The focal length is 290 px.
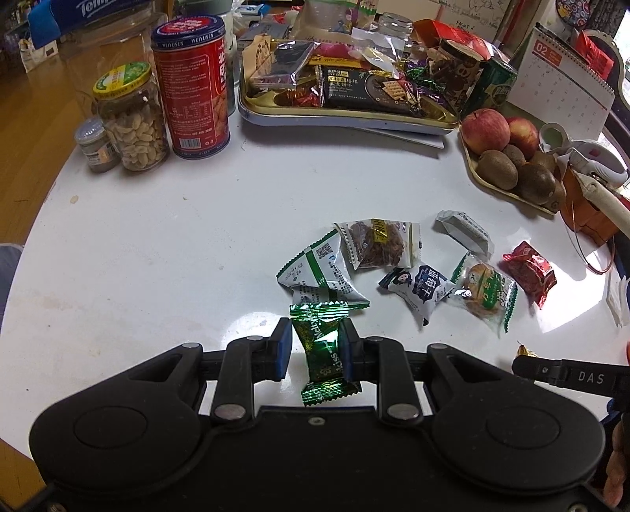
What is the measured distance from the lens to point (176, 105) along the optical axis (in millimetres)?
230

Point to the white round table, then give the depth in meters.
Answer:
(157, 244), 0.237 meters

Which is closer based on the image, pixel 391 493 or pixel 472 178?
pixel 391 493

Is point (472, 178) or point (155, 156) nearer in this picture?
point (155, 156)

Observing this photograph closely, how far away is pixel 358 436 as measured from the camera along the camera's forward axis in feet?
0.173

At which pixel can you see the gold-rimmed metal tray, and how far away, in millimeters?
[346, 118], 297 millimeters

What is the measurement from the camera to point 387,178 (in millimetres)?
316

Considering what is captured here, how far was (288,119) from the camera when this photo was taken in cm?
28.9

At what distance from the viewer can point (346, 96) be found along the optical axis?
0.928 feet

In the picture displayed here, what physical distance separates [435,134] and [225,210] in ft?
0.900

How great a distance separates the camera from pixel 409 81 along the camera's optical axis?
307 millimetres

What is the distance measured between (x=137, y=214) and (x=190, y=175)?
2.75 inches

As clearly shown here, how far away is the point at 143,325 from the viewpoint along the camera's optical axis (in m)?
0.201

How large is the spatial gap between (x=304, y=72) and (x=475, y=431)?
0.353 m

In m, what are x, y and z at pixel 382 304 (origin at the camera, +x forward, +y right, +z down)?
(0.240, 0.054, 0.041)

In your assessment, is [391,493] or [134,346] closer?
[391,493]

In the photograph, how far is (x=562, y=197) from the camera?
0.310 m

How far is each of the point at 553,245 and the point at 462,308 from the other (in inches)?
8.51

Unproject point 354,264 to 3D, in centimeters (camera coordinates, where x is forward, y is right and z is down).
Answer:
(23.1, 2.9, 0.7)
